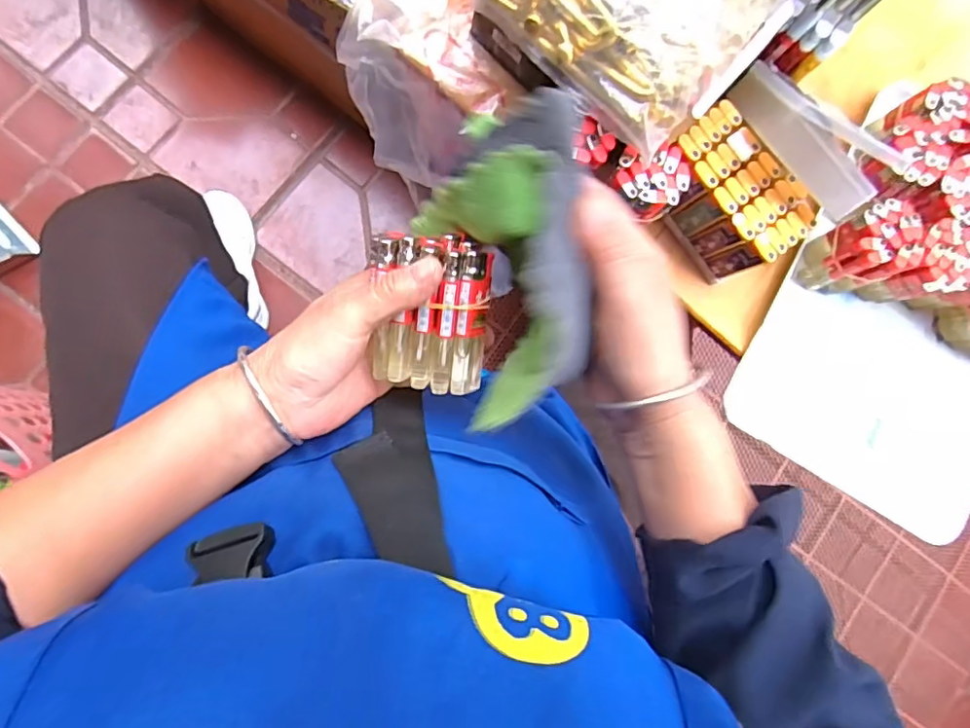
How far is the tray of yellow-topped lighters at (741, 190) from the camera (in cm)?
47.5
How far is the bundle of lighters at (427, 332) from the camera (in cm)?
31.0
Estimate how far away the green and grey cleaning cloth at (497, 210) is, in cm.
28.6
